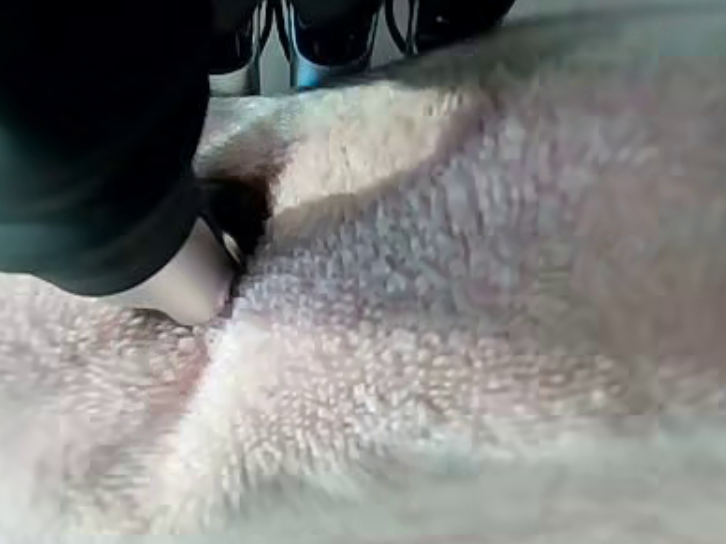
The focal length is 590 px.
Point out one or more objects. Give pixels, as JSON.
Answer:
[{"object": "towel", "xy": [489, 305]}]

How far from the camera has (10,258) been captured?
78 millimetres

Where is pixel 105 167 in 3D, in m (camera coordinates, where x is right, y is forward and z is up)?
(-0.033, 0.073, 0.014)

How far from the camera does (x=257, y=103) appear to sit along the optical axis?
10.8 cm

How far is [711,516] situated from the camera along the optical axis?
0.133 metres

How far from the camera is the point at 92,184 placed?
0.239ft

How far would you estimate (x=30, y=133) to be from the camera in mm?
63

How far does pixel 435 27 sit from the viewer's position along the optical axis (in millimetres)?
110

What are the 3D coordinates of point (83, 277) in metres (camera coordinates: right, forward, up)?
(-0.044, 0.086, -0.001)

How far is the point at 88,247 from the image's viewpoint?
80mm

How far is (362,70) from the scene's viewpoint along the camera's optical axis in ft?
0.351
